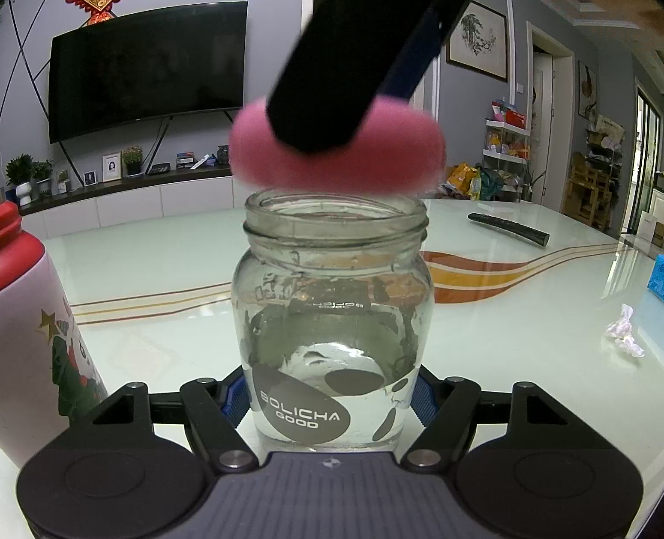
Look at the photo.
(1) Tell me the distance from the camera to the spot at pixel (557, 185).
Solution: 263.6 cm
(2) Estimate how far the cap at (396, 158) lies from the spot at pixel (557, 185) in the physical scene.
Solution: 355.8 cm
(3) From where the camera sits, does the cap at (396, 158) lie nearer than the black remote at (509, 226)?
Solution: Yes
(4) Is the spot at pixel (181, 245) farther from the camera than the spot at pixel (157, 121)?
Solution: No
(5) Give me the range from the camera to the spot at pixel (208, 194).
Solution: 151.4 cm
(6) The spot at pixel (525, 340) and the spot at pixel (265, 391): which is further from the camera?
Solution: The spot at pixel (525, 340)
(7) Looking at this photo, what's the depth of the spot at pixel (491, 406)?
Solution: 8.8 cm
